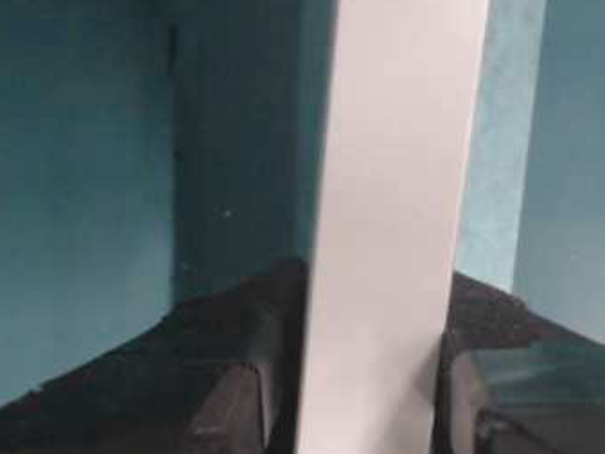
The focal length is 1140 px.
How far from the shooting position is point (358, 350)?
0.382 ft

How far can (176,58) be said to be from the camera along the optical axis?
0.15 metres

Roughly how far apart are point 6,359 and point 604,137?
0.09 metres

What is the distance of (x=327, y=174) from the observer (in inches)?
4.38

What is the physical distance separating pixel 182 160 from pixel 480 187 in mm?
41

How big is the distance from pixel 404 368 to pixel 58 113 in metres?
0.06

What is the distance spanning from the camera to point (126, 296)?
16.2 centimetres

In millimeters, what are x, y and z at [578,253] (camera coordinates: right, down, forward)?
(40, 4, 165)

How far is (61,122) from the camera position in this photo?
0.15 metres

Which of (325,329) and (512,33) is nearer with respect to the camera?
(325,329)

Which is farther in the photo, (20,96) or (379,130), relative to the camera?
(20,96)

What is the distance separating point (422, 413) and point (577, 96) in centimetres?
5.9

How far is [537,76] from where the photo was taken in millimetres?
154

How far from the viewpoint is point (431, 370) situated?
11.7 cm

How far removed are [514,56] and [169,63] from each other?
0.05m

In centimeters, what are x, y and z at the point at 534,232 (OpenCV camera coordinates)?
(3.3, 0.1, 16.3)

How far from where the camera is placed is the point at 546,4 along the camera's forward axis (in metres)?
0.15

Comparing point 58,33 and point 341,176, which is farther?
point 58,33

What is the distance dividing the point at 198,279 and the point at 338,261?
50 millimetres

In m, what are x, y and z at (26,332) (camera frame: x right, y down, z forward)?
(-0.039, 0.015, 0.165)

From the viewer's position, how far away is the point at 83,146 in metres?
0.15
